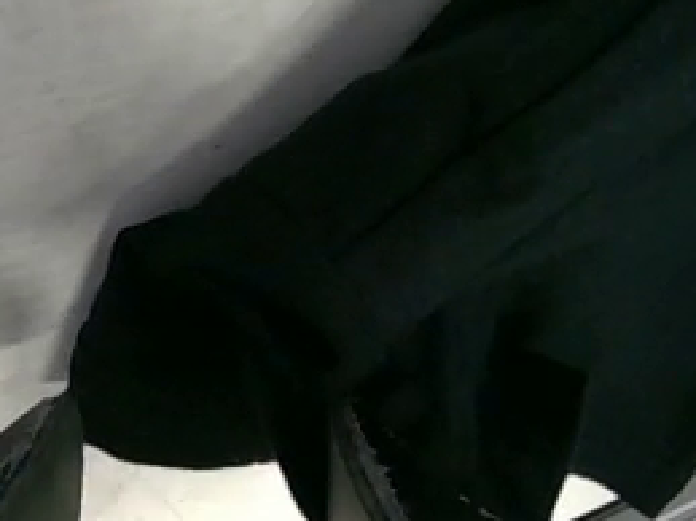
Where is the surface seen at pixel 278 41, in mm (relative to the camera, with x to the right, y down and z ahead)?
(-10, -30, 147)

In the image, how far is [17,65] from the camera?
0.126 metres

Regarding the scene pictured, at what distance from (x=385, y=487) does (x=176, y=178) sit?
0.065 meters

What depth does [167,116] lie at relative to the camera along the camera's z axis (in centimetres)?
14.5

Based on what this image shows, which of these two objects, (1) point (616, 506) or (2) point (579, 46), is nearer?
(2) point (579, 46)

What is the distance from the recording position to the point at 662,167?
0.197 meters

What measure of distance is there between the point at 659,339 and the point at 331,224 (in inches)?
4.18

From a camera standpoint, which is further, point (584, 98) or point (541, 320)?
point (541, 320)

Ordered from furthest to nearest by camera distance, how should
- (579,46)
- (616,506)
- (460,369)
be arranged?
(616,506)
(460,369)
(579,46)

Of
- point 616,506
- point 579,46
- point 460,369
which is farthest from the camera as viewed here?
point 616,506

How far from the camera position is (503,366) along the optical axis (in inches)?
8.22

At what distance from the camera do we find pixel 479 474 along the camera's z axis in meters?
0.209

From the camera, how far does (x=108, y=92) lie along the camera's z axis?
5.37 inches

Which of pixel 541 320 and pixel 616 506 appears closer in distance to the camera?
pixel 541 320

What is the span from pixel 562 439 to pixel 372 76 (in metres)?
0.094

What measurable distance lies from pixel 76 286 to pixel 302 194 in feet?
0.122

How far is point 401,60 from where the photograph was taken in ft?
0.518

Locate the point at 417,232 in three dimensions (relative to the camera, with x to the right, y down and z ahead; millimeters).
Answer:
(10, -4, 151)

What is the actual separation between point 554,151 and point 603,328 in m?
0.075

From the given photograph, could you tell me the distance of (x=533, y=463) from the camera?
21.3cm

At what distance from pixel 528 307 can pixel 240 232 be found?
75 millimetres

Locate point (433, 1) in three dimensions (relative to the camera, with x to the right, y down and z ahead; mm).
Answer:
(12, -38, 158)

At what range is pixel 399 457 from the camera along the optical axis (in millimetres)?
117
